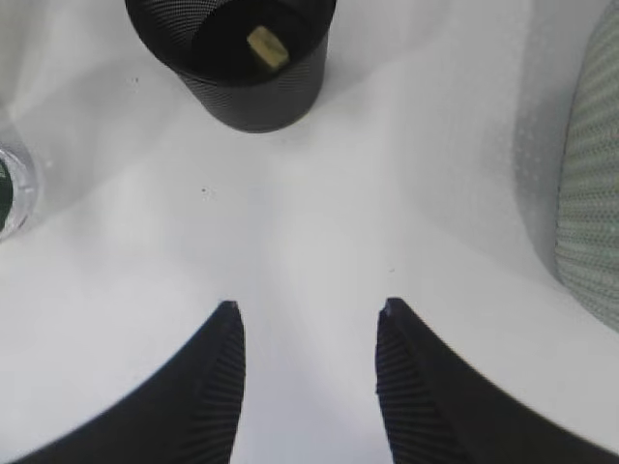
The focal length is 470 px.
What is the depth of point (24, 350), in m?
0.281
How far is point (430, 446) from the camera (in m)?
0.074
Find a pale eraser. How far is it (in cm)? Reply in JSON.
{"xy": [267, 47], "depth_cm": 25.1}
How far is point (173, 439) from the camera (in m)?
0.064
